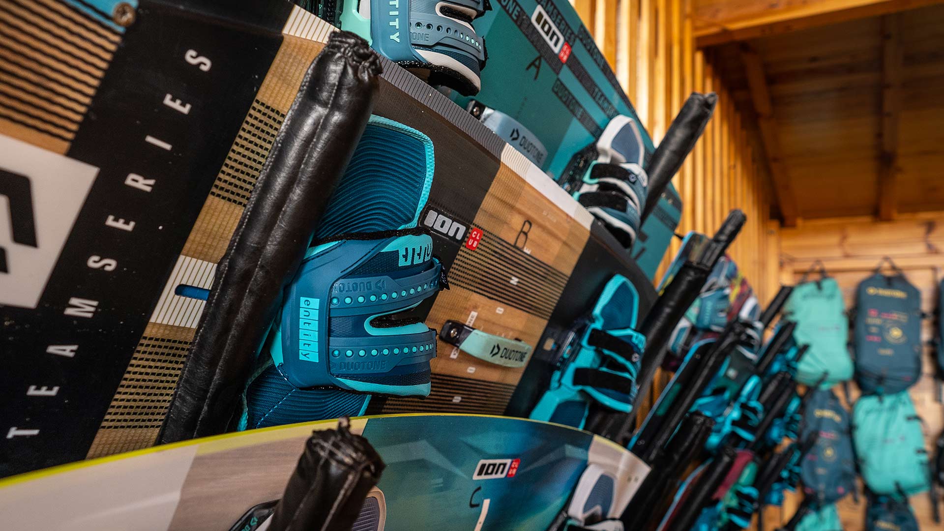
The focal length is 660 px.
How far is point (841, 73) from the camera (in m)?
4.115
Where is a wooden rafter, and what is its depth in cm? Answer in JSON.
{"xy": [889, 115], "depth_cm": 425.3}
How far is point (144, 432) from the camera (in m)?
0.896
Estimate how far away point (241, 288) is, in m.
0.854
